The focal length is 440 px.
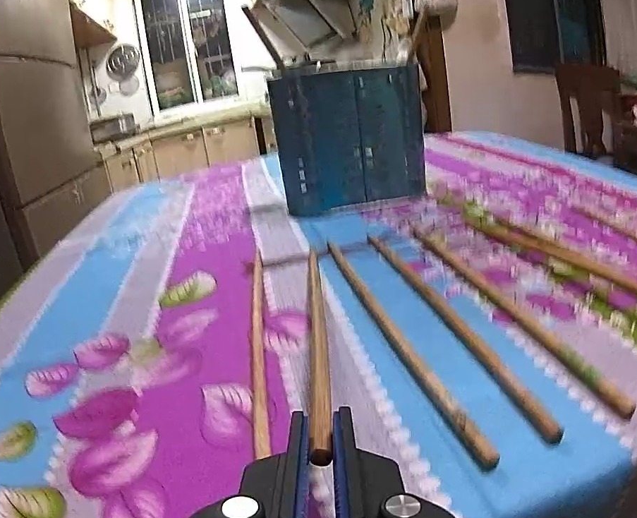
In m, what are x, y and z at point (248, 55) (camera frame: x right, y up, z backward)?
(-0.583, 1.742, -3.379)

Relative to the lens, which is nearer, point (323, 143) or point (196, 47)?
point (323, 143)

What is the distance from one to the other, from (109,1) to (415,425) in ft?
12.381

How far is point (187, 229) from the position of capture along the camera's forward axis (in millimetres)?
448

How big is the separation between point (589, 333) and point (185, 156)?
317.9 cm

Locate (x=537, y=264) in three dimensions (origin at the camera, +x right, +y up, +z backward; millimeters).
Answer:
(151, -1, -272)

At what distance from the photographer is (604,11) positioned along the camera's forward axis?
1753 millimetres

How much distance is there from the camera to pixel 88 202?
1.127m

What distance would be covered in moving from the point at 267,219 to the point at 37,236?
0.677 meters

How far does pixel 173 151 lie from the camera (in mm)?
3025

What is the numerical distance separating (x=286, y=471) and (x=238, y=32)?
3.854 m

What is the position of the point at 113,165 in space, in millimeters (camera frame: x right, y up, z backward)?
(-913, 439, -1774)

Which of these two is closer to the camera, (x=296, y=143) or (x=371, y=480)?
(x=371, y=480)

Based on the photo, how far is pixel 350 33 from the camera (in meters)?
2.271

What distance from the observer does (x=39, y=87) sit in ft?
2.865

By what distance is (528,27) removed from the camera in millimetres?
1653

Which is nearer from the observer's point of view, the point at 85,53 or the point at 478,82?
the point at 478,82

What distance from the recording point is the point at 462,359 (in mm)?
193

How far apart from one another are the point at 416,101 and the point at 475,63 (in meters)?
1.459

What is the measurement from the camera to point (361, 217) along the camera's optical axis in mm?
403

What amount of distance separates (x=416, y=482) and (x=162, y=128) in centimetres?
329.9

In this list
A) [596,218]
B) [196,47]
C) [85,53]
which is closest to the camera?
[596,218]

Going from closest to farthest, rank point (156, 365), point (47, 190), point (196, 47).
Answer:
point (156, 365) < point (47, 190) < point (196, 47)
